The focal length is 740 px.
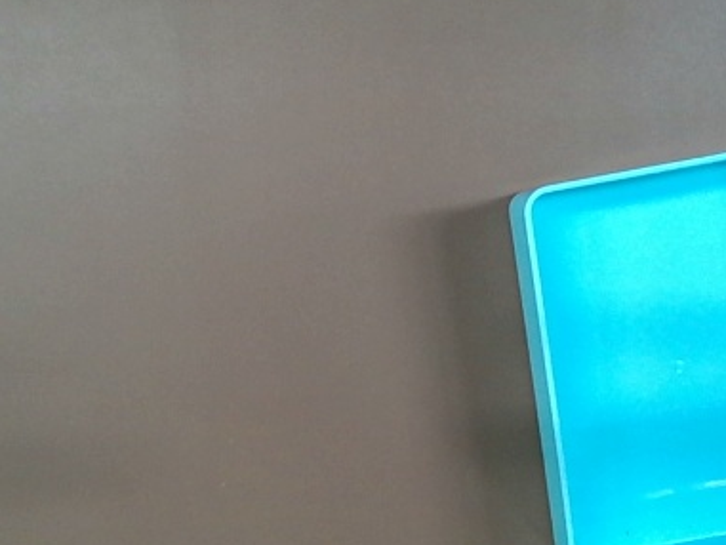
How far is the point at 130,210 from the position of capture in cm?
53.5

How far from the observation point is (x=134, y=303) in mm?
546

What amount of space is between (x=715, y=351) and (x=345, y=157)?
1.036 feet

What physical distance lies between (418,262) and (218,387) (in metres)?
0.178

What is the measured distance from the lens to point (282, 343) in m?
0.551

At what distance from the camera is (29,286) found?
0.543 metres

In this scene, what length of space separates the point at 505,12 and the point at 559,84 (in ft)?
0.202

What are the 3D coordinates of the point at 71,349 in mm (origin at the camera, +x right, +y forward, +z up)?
(-219, 551, -58)

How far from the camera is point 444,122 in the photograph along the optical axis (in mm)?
527

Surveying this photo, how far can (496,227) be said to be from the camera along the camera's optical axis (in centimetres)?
54.0

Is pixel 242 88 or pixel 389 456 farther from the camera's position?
pixel 389 456

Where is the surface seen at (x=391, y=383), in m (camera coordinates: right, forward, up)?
(0.022, 0.557, -0.085)

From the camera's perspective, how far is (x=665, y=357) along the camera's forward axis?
0.556m

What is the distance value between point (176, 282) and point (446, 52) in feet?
0.829

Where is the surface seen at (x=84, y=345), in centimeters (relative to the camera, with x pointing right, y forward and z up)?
(-20.9, 55.0, -5.5)

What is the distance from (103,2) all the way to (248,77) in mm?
108

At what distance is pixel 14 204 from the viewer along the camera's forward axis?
53.3 centimetres

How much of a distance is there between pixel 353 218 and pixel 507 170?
115 millimetres

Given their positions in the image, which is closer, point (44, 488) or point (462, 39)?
point (462, 39)

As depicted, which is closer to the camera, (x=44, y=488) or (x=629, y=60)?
(x=629, y=60)

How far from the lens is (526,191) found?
48.7 cm
